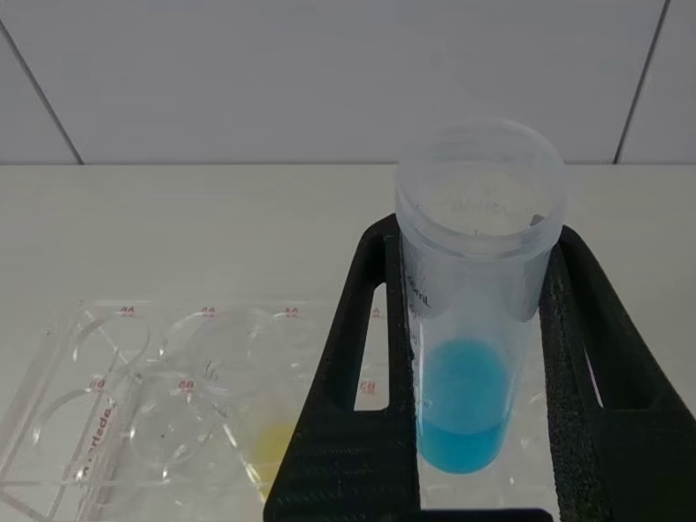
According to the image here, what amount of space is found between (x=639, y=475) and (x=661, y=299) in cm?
31.4

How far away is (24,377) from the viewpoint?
1.131 feet

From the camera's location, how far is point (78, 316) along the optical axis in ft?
1.21

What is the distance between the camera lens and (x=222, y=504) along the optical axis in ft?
0.93

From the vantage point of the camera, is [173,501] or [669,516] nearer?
[669,516]

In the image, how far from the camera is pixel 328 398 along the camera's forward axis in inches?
3.28

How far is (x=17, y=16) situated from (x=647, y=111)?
1.341 ft

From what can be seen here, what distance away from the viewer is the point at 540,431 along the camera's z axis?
11.28 inches

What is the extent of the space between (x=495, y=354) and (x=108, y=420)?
261 millimetres

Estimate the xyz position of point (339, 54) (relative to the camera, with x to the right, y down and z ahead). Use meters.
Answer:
(-0.005, -0.132, 0.366)

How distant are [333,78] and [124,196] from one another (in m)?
0.18

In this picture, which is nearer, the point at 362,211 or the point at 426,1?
the point at 426,1

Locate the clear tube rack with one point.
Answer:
(120, 399)

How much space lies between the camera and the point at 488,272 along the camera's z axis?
0.337 feet

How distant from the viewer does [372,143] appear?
1.375ft

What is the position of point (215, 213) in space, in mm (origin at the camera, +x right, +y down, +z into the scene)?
(-91, -34, 417)

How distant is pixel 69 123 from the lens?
0.43 m

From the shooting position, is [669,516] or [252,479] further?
[252,479]
